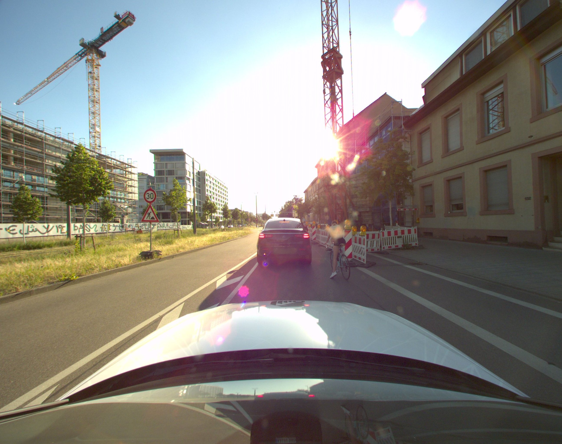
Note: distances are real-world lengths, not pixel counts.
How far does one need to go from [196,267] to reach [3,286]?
4232mm

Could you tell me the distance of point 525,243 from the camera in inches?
342

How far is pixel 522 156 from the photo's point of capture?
8.70 meters

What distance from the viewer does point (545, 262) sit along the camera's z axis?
20.9 ft

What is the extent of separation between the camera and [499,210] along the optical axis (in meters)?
9.63

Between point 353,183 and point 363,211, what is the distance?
2.37m

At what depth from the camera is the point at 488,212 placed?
1016cm

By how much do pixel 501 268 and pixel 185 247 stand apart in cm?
1300

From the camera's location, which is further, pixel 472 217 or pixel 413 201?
pixel 413 201

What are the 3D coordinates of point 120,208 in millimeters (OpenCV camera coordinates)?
(-47425, -3641, 60747)

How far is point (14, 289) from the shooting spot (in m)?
4.69

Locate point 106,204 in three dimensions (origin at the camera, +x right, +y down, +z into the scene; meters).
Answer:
(-26.43, -2.30, 31.19)

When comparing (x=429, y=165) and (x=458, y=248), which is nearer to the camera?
(x=458, y=248)

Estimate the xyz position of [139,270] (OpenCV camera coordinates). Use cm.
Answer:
(-478, 162, 689)

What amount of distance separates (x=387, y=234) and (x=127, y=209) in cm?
7389

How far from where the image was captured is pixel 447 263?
23.9 feet

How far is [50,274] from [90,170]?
7506 millimetres

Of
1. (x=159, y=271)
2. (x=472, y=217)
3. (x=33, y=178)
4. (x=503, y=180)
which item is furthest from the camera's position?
(x=33, y=178)

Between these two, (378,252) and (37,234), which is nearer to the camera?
(378,252)

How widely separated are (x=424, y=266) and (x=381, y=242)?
426cm

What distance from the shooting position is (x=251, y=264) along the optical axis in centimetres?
768

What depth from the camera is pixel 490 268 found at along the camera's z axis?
6.21m

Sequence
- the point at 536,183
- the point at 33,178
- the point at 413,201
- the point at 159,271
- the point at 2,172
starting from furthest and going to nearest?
the point at 33,178 → the point at 2,172 → the point at 413,201 → the point at 536,183 → the point at 159,271
